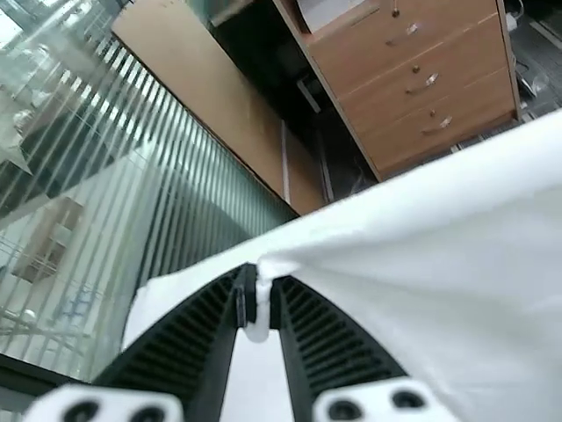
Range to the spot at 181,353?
~8.9 cm
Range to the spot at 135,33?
~109.8 cm
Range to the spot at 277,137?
~173.0 cm
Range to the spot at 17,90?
~71.4 cm
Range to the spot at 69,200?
~70.7 cm
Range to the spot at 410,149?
~163.9 cm
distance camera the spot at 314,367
~8.5 cm
